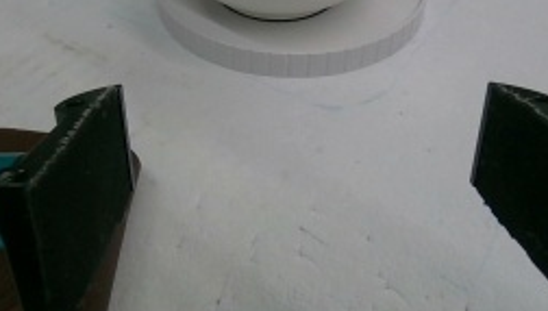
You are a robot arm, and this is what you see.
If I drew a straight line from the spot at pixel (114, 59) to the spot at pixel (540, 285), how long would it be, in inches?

8.8 in

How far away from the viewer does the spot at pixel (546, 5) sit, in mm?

301 mm

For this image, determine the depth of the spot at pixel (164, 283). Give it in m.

0.172 m

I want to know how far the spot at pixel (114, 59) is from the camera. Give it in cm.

25.5 cm

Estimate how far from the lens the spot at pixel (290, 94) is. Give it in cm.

23.9 cm

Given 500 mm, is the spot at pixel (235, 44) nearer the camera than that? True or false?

true

